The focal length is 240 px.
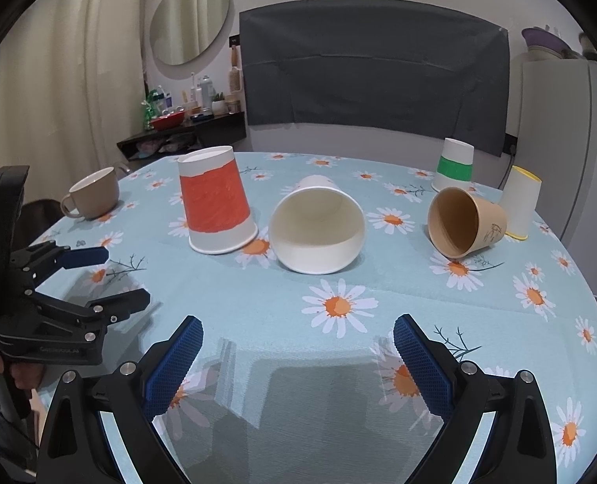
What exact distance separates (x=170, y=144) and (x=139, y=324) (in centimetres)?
103.6

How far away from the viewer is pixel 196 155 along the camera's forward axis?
0.204 m

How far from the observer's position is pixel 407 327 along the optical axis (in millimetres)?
95

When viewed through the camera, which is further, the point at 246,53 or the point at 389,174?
the point at 246,53

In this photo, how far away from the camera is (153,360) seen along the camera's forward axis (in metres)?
0.069

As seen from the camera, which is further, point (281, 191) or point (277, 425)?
point (281, 191)

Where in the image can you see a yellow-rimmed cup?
[519, 204]

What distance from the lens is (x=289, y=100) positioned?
2.991 ft

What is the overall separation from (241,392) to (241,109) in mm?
1166

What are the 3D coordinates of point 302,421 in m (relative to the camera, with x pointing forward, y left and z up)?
(0.104, -0.002, -0.096)

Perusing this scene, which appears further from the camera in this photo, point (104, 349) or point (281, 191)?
point (281, 191)

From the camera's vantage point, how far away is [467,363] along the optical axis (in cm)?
6.4

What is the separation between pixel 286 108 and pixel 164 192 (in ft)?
2.543

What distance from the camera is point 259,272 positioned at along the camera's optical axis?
20.4cm

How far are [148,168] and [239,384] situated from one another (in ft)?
2.062

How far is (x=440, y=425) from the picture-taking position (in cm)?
9.0

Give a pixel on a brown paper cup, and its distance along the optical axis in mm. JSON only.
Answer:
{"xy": [466, 222], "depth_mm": 237}

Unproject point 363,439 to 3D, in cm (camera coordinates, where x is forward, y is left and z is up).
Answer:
(9.2, -3.5, -10.4)

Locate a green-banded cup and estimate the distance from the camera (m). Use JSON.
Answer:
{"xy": [455, 167], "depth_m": 0.314}

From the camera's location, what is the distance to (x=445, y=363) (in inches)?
2.66
